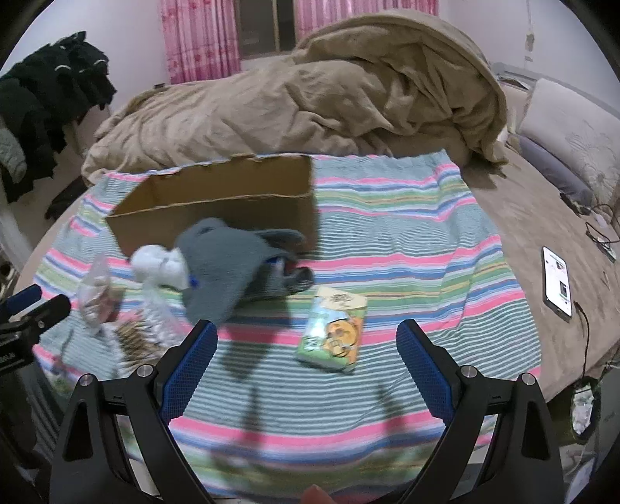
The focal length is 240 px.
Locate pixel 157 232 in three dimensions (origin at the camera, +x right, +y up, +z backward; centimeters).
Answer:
(-16.4, 2.3, -22.7)

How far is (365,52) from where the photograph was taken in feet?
1.091

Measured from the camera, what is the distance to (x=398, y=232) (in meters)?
0.273

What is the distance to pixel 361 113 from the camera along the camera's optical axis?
385 millimetres

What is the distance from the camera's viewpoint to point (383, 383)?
16.6 cm

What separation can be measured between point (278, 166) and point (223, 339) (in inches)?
8.69

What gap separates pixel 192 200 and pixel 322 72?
35.5cm

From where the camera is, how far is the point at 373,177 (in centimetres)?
36.9

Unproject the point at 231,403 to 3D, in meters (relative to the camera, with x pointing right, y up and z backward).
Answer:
(-0.059, -0.119, -0.156)

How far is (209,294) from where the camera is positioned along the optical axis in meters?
0.139

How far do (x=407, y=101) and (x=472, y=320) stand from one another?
1.278 feet

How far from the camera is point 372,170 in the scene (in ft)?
1.252

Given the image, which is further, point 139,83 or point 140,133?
point 139,83

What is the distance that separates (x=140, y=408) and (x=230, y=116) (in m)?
0.512

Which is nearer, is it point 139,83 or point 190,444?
point 190,444

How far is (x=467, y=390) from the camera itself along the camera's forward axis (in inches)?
2.16

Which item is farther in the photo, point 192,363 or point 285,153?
point 285,153
